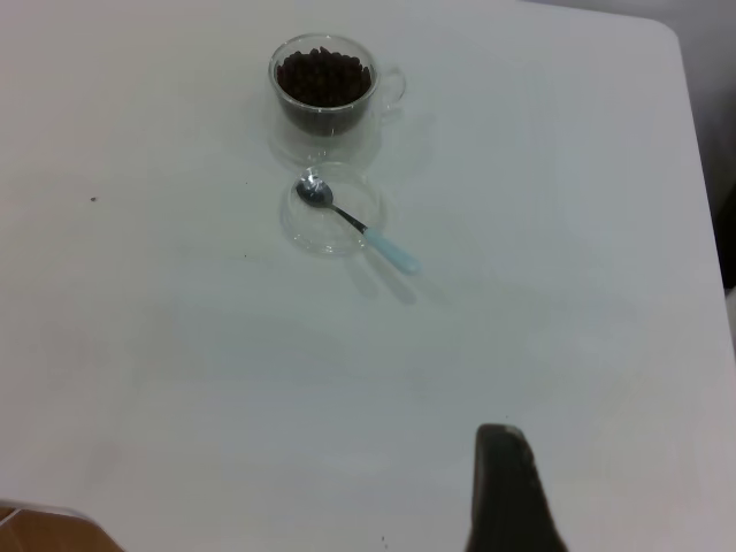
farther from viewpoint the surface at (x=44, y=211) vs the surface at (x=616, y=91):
surface at (x=616, y=91)
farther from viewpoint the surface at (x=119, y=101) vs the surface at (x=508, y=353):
surface at (x=119, y=101)
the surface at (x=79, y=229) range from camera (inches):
22
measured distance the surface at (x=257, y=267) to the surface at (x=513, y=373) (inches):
8
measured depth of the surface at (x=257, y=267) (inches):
21
